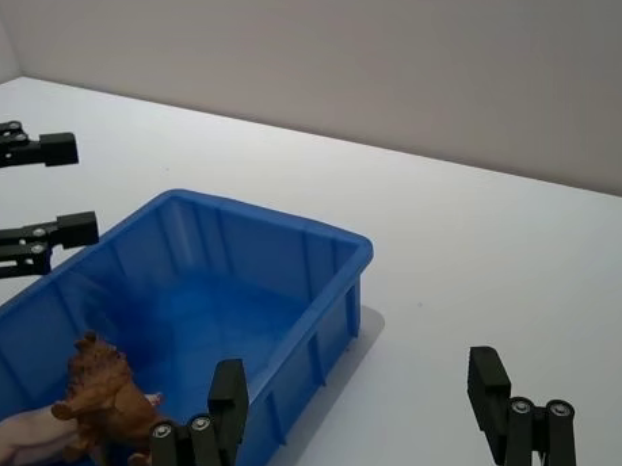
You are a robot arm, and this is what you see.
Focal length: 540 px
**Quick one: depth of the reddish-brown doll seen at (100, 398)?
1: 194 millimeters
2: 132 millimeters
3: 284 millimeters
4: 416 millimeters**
3

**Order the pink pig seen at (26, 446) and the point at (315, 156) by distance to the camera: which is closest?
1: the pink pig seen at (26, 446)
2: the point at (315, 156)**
1

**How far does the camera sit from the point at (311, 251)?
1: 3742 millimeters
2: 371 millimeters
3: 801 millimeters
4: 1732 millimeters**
2

